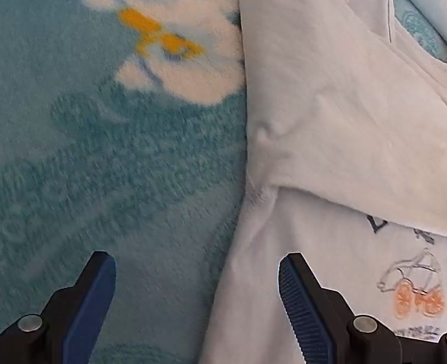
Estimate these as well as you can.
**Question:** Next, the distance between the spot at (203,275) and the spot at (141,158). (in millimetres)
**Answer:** 64

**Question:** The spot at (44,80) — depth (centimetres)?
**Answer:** 14.5

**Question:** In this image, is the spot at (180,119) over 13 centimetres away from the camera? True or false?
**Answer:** true

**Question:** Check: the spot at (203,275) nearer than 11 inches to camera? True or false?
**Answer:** true

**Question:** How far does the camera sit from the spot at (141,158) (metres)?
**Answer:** 0.161

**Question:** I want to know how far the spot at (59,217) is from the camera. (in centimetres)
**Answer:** 14.4

